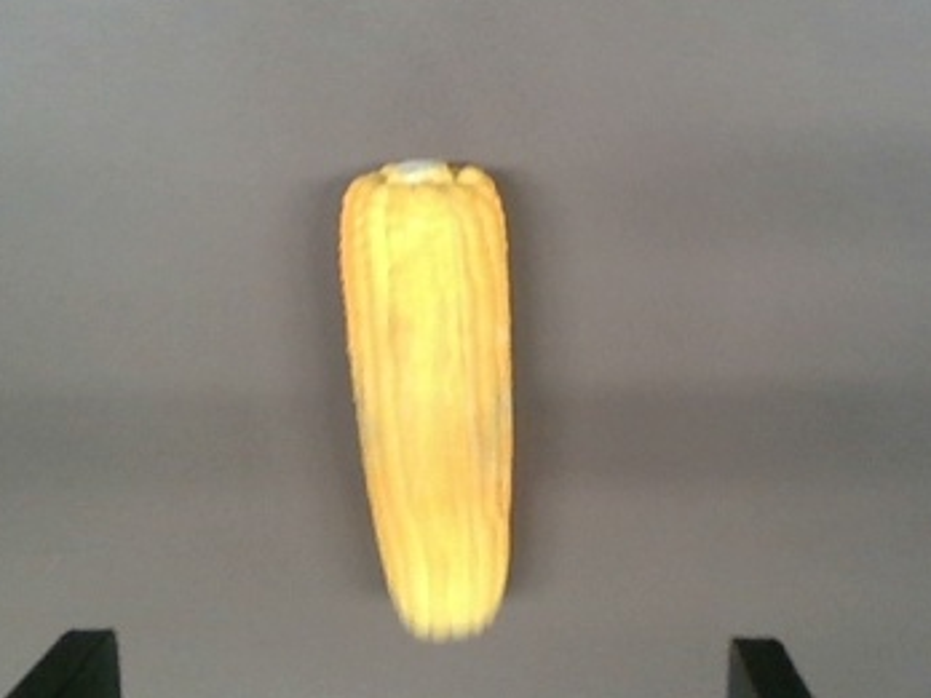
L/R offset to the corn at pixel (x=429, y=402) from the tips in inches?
left: 0.4 inches
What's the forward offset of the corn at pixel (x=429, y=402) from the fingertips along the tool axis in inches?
5.9 inches
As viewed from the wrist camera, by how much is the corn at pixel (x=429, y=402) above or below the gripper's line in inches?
up: 0.3 inches
